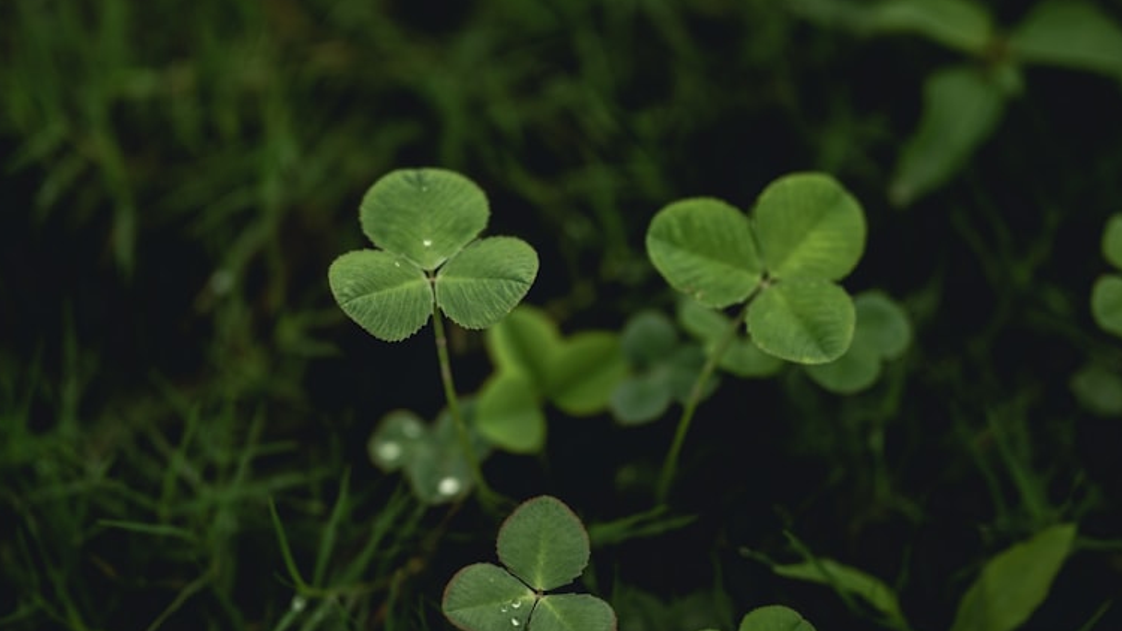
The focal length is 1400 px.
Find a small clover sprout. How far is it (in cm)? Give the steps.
Pixel: (769, 262)
Edge pixels: (651, 223), (851, 299)
Apparent span = √((851 - 651)² + (299 - 223)²) = 214 px
Actual span ≈ 3.0 cm
Distance from the camera = focal length × actual span / apparent span = 1400 × 3.0 / 214 = 19.6 cm
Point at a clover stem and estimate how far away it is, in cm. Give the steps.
Pixel: (454, 402)
Edge pixels: (433, 304), (480, 495)
Apparent span = √((480 - 433)² + (495 - 304)²) = 197 px
Actual span ≈ 2.7 cm
Distance from the camera = focal length × actual span / apparent span = 1400 × 2.7 / 197 = 19.2 cm
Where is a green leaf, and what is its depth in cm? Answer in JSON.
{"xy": [1009, 589], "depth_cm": 19.5}
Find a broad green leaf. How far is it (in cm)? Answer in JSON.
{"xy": [1085, 45], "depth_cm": 23.7}
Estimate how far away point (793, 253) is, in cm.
19.8
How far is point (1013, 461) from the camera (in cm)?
20.4
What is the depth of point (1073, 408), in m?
0.215
